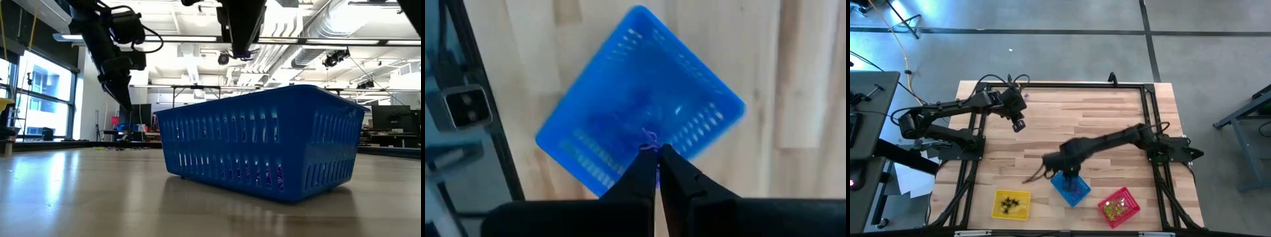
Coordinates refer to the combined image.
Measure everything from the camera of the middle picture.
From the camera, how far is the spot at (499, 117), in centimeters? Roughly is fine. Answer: 26 cm.
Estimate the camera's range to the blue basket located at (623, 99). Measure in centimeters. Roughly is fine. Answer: 23 cm.
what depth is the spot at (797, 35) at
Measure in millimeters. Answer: 189 mm.
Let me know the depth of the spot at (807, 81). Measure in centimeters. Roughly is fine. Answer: 20 cm.
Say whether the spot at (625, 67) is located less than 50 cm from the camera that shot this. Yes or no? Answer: Yes.
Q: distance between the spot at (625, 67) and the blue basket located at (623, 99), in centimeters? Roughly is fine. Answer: 3 cm.
